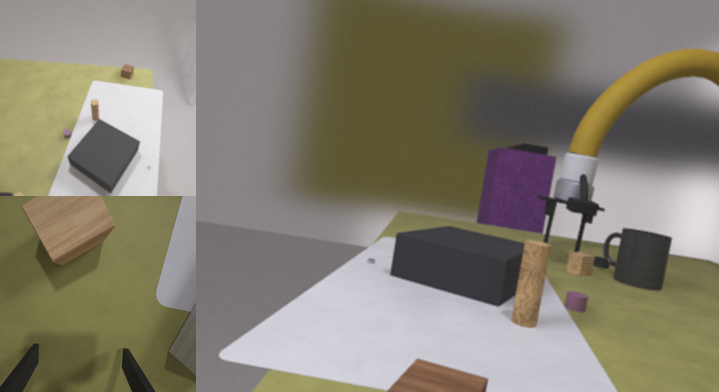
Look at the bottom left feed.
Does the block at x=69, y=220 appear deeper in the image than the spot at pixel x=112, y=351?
No
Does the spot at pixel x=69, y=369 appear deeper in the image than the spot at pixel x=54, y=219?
Yes
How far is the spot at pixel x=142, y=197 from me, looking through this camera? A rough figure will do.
0.10 m
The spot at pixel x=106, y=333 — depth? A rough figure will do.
0.12 m
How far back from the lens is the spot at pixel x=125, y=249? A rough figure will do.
0.11 m
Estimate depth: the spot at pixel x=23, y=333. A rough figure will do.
0.11 m
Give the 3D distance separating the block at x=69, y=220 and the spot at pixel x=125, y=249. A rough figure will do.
0.05 m
